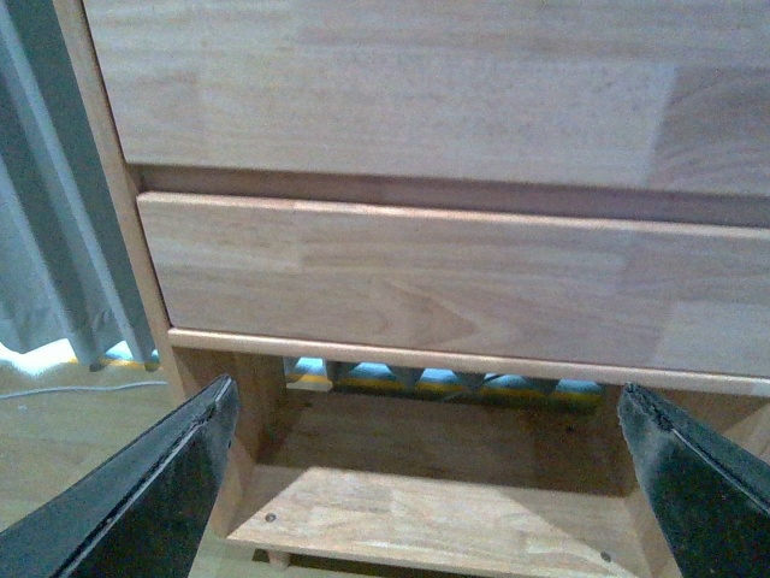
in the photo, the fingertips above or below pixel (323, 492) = above
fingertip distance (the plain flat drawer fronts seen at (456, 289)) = 30.1 cm
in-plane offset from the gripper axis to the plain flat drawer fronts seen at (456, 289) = 5.1 cm right; 12.5 cm down
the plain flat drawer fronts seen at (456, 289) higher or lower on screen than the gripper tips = higher
